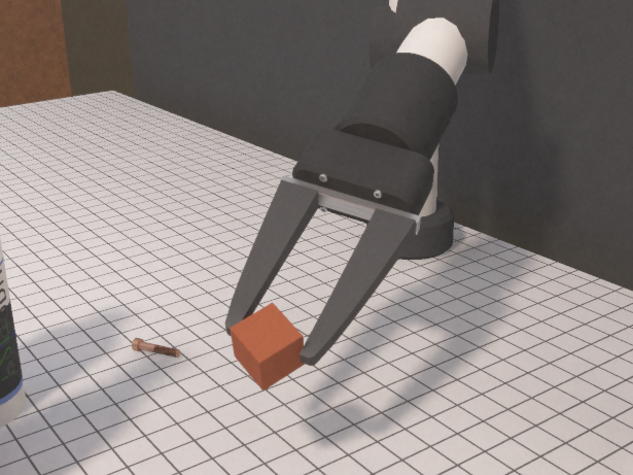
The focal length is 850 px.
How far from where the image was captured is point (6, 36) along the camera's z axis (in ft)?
7.928

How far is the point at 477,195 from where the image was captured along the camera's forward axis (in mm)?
868

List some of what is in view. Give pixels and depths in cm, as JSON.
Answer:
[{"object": "bolt", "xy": [155, 348], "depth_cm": 59.7}, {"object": "cube", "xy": [267, 345], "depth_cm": 42.4}]

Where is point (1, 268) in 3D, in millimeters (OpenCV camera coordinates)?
(-188, 19, 502)

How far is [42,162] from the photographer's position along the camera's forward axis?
1.051m

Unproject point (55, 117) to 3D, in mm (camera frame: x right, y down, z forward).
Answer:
(-394, -180, 1268)

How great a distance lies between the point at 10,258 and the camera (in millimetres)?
768

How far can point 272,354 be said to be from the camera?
42.1cm

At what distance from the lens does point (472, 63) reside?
0.594 m

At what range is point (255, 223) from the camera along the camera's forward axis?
2.767 ft

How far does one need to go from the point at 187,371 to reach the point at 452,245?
1.000ft

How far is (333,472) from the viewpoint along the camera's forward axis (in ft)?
1.570

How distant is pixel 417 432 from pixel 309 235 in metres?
0.326
